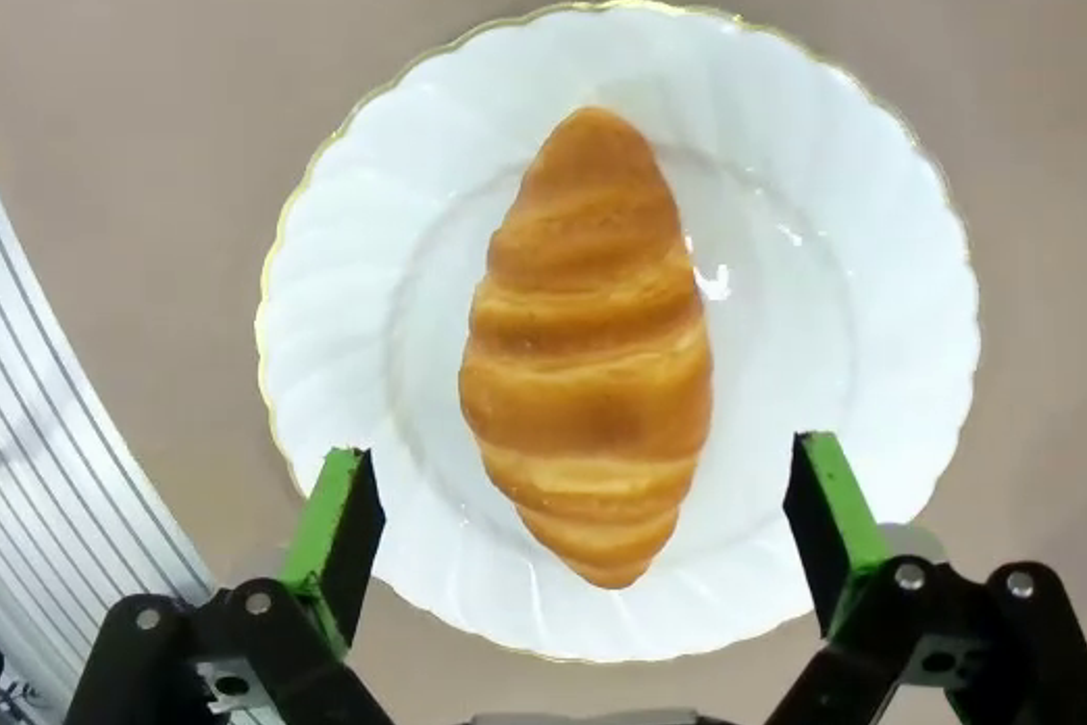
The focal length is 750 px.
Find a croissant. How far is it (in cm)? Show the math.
Pixel: (586, 342)
Opposite edges: (469, 323), (711, 369)
Size in pixels = sqrt((711 - 469)^2 + (369 - 323)^2) = 246 px
True size: about 6.4 cm
Distance from the camera = focal length * true size / size in pixels = 750 * 6.4 / 246 = 19.5 cm
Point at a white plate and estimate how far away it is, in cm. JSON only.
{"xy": [856, 280], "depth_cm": 20.9}
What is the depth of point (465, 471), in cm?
24.0
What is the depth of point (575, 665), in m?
0.271
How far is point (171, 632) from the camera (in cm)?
8.4
